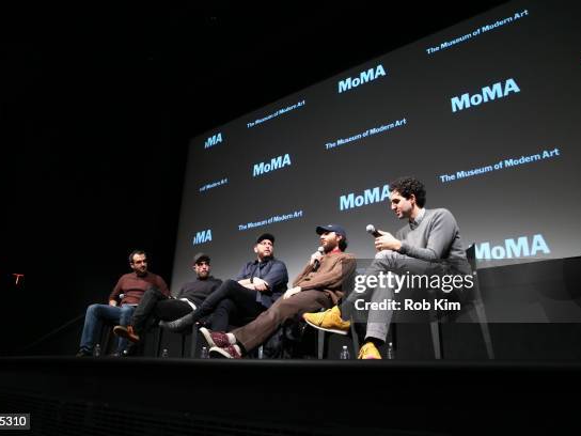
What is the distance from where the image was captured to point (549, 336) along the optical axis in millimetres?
2295

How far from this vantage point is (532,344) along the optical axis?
7.65ft

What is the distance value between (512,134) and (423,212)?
3.15 ft

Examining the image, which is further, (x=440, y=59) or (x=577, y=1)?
(x=440, y=59)

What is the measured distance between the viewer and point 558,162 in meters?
2.60

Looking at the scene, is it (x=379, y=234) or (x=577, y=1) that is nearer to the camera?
(x=379, y=234)

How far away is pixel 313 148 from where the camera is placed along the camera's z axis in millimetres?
3893

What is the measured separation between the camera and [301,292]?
2353mm

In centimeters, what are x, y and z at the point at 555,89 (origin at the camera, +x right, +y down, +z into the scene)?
(162, -79, 274)

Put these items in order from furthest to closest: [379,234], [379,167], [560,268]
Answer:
1. [379,167]
2. [560,268]
3. [379,234]

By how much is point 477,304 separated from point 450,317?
206 millimetres

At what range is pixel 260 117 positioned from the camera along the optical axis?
450cm

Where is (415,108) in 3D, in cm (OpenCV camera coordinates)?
(94, -82, 334)

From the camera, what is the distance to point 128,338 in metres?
2.87

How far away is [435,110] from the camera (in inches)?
127

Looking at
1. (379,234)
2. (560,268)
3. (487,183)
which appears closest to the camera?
(379,234)

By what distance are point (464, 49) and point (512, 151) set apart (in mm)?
922

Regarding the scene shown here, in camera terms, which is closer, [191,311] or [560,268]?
[560,268]

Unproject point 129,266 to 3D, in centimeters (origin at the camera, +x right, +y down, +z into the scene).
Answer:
(-179, 54, 491)

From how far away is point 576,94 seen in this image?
2657 millimetres

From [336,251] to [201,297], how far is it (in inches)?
46.6

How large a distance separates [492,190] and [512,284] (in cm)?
62

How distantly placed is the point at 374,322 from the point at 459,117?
189cm
